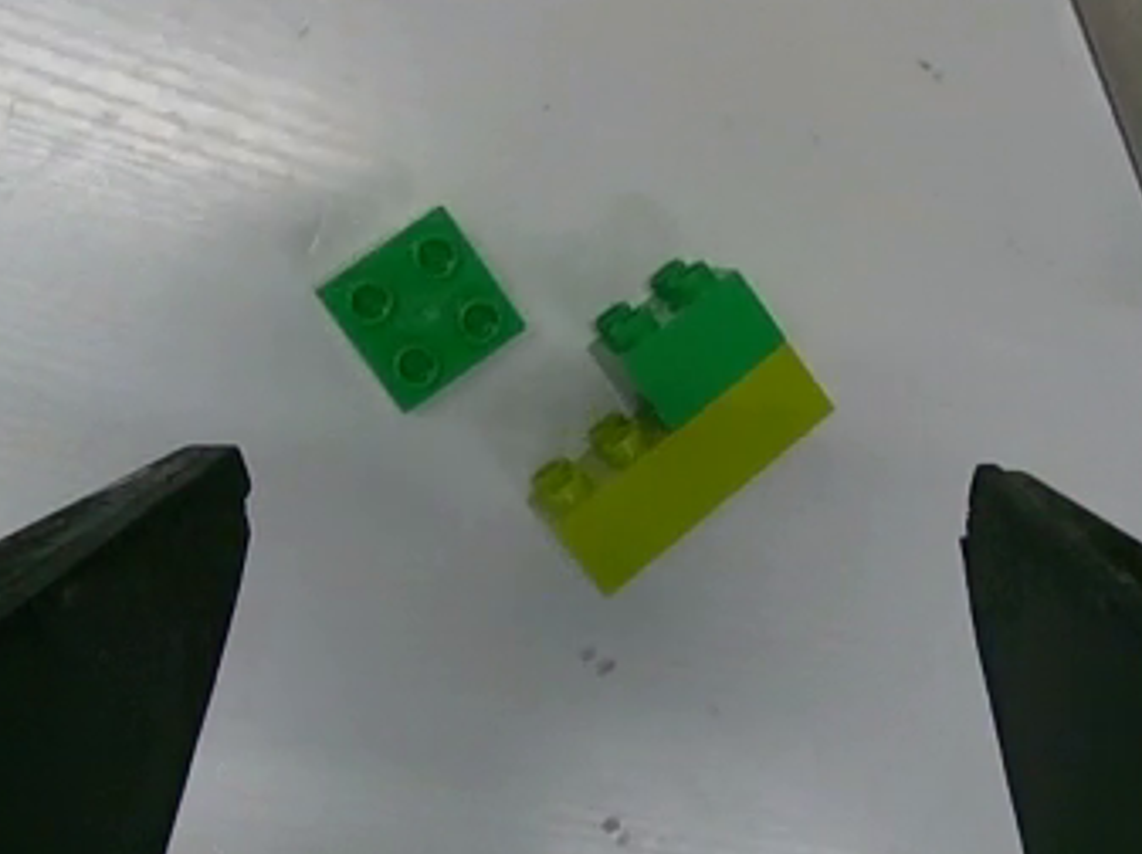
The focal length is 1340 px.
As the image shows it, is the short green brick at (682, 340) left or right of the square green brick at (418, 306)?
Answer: right
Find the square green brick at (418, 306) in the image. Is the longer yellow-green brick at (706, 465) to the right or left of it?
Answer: right
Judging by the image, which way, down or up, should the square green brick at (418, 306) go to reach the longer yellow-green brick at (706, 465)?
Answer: down
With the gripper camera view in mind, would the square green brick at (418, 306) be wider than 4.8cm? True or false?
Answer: false
